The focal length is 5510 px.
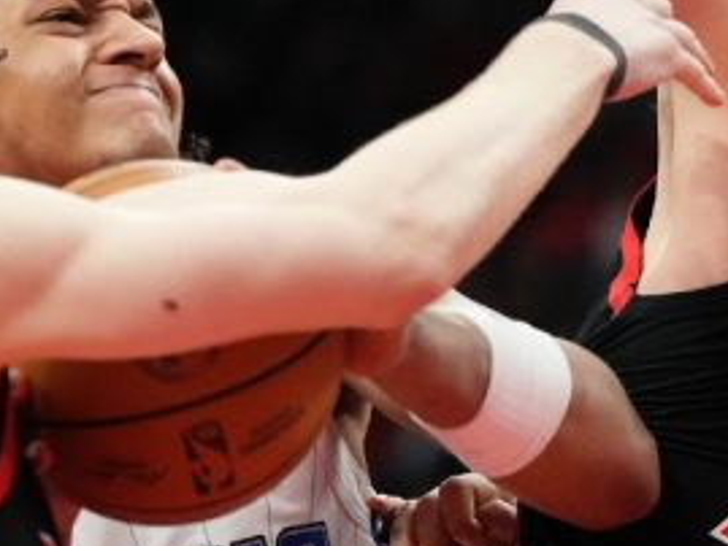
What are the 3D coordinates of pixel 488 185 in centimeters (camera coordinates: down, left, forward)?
(-11, -15, 682)

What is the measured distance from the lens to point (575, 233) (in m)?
35.3

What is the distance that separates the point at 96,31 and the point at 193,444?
177 cm

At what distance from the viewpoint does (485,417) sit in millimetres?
7589

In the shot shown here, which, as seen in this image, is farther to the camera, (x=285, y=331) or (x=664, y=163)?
(x=664, y=163)

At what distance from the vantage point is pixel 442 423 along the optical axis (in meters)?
7.67

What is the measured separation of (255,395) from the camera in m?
6.90

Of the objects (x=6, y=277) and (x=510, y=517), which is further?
(x=510, y=517)

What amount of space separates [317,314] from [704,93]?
1.05 meters

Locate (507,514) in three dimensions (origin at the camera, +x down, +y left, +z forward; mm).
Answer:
(389, -230, 8848)

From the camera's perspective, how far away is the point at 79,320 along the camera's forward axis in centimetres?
635

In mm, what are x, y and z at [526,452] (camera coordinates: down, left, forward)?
(248, -224, 7609)

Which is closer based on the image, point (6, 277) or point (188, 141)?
point (6, 277)

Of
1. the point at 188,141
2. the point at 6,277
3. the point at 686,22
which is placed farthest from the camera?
the point at 188,141

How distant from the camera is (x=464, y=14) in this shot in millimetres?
41257

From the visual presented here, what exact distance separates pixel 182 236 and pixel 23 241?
0.75 feet

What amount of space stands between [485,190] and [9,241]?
2.53ft

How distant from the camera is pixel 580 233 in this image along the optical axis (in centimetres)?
3514

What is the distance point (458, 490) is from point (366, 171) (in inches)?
85.4

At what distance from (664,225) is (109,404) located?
150 cm

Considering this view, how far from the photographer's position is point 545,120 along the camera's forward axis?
23.1ft

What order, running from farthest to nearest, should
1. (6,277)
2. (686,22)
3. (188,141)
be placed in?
1. (188,141)
2. (686,22)
3. (6,277)

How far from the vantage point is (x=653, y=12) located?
7332 millimetres
